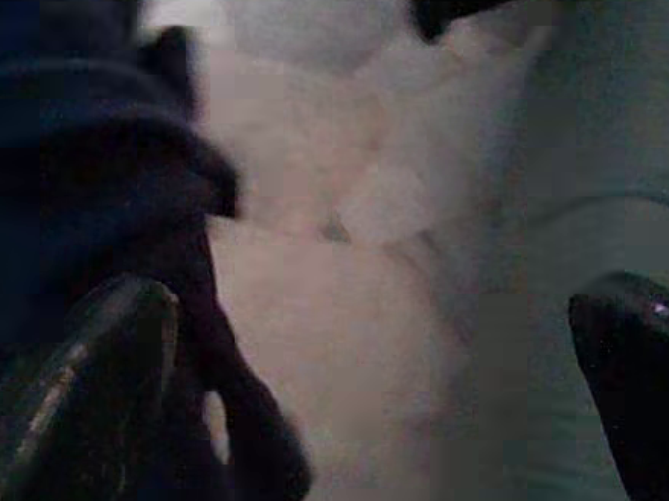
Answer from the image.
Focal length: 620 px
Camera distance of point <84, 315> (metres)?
Approximately 0.079 m.
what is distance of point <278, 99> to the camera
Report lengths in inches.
Approximately 36.7 in.
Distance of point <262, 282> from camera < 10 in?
No.
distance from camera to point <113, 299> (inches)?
Approximately 3.4 in.
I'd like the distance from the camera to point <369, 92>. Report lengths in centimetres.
Approximately 97.0 cm.
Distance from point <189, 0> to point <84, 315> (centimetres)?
Approximately 97.7 cm.
